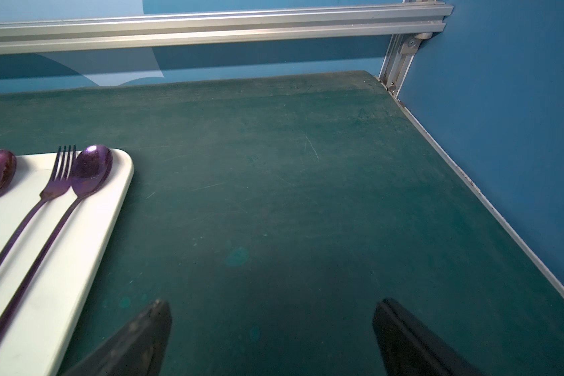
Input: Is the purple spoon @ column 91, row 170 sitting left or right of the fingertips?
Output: left
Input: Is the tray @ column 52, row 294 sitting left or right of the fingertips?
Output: left
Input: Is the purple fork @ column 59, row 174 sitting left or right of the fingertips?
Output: left
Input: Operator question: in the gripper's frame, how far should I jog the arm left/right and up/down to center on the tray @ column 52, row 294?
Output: left: 6.5 inches, then down: 2.1 inches
